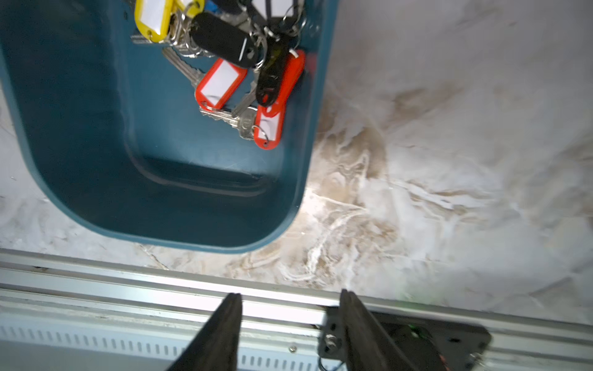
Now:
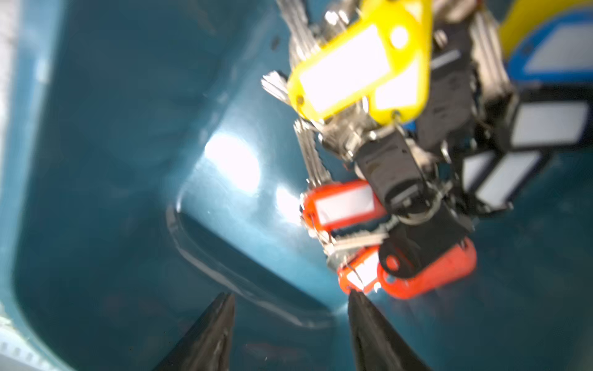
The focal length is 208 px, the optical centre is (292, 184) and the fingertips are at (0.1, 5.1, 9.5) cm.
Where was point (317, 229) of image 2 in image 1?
[215, 110]
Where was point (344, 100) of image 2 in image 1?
[165, 13]
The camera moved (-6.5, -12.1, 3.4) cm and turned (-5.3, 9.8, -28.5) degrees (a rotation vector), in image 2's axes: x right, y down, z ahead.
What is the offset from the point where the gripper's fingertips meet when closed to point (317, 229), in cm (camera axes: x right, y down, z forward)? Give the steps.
In image 1: (215, 110)
Lens distortion: small
Without the rotation = (215, 110) rotated by (5.3, -9.8, 28.5) degrees = (225, 42)
Shift in y = 42 - 229 = -187 px
Pixels from centre = 42 - 184 = -142 px
Depth = (focal length * move down - pixels from centre * move ahead) / shift = (208 * (-12.1) - (-142) * 3.4) / (-187) = (-2516.8 - (-482.8)) / (-187) = -2034 / (-187) = 10.9 cm
Right of the camera: about 1.3 cm
Down from the camera: about 2.2 cm
Offset = (right, down, depth) - fingertips = (1.3, 2.2, 10.9) - (0.1, 5.1, 9.5) = (1.2, -2.9, 1.4) cm
Between the fingers? no
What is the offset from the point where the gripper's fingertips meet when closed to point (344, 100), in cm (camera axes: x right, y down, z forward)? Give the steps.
In image 1: (165, 13)
Lens distortion: small
Without the rotation = (165, 13) rotated by (5.3, -9.8, 28.5) degrees = (224, -100)
Shift in y = -100 - 100 = -200 px
Pixels from centre = -100 - 184 = -284 px
Depth = (focal length * move down - pixels from centre * move ahead) / shift = (208 * (-12.1) - (-284) * 3.4) / (-200) = (-2516.8 - (-965.6)) / (-200) = -1551.2 / (-200) = 7.8 cm
Right of the camera: about 1.9 cm
Down from the camera: about -2.9 cm
Offset = (right, down, depth) - fingertips = (1.9, -2.9, 7.8) - (0.1, 5.1, 9.5) = (1.8, -8.0, -1.7) cm
Between the fingers? no
